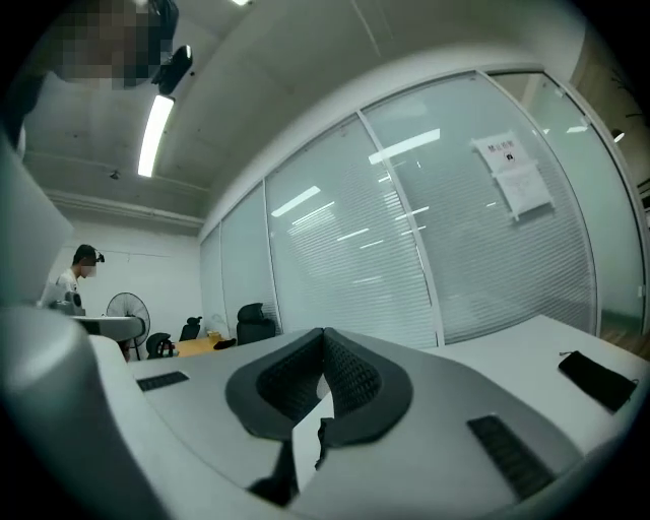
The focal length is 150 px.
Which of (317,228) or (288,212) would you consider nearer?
(317,228)

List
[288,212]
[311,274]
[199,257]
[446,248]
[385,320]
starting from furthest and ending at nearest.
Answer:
[199,257] > [288,212] > [311,274] > [385,320] > [446,248]

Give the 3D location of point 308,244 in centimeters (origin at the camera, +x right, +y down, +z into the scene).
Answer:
(-12.0, -8.7, 103.1)

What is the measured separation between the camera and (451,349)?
50.9 cm

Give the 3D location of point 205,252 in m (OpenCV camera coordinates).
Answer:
(-2.006, -0.078, 2.189)

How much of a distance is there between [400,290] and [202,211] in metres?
3.382

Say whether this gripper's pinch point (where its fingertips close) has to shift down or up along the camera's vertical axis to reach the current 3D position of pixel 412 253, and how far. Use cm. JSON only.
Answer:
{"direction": "up", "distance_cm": 7.1}

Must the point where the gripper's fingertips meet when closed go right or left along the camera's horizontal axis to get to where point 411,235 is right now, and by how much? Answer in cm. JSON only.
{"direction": "right", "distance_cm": 42.7}

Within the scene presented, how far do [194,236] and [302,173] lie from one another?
2720 mm

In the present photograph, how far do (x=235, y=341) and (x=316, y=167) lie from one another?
1.826 metres

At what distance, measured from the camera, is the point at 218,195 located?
2.008 metres

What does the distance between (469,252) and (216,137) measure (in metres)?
3.034

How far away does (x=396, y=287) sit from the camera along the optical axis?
0.718 m

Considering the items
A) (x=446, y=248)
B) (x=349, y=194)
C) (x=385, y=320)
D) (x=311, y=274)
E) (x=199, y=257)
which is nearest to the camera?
(x=446, y=248)

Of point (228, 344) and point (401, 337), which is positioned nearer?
point (401, 337)

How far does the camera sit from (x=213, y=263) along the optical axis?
1937 millimetres

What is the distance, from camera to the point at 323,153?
101.6 cm

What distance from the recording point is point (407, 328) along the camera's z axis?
26.20 inches

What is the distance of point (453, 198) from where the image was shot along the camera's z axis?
589 millimetres

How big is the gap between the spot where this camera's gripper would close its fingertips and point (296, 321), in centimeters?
105.0

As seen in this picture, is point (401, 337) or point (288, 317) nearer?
point (401, 337)

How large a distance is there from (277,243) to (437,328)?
117.5cm

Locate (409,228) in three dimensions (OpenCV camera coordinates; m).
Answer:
(0.414, -0.144, 0.702)

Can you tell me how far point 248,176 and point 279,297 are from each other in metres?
1.416

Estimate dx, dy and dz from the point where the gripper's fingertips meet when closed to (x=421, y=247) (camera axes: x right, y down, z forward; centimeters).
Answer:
(46.4, -10.0, 55.9)

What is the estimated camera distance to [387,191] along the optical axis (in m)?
0.769

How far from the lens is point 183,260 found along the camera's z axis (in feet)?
7.151
